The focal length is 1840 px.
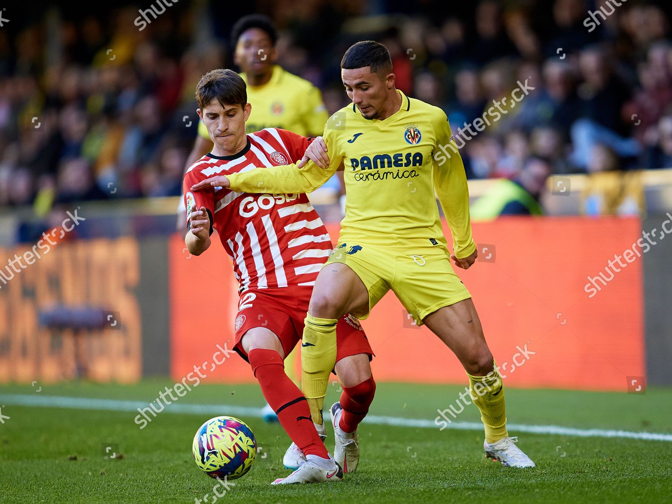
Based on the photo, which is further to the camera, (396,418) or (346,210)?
(396,418)

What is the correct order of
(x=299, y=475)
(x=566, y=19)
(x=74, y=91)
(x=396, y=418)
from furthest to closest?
(x=74, y=91)
(x=566, y=19)
(x=396, y=418)
(x=299, y=475)

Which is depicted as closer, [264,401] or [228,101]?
[228,101]

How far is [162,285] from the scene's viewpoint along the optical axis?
22453 millimetres

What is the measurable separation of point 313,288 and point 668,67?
11.2 meters

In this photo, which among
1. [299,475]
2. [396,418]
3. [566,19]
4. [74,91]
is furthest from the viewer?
[74,91]

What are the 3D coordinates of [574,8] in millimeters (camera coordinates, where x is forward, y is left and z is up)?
(22281, -2883, 2951)

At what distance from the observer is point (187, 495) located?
27.1 ft

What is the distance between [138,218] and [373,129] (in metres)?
14.9

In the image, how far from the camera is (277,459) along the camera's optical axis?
35.4 feet

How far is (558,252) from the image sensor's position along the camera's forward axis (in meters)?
17.4

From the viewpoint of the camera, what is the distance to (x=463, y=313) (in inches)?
353

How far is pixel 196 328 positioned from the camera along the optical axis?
859 inches

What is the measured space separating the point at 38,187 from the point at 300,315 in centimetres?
2246

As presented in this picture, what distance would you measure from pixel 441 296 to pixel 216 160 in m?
1.49

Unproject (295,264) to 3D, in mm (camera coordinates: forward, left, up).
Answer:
(9422, 210, -62)

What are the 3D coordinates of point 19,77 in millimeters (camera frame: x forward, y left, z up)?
(36844, 6347, 3499)

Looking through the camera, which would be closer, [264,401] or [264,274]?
[264,274]

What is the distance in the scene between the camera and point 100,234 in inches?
966

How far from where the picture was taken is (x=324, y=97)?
84.6 feet

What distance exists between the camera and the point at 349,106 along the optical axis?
9.62 metres

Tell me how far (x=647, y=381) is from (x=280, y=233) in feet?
24.6

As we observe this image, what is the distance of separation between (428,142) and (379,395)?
8499 mm
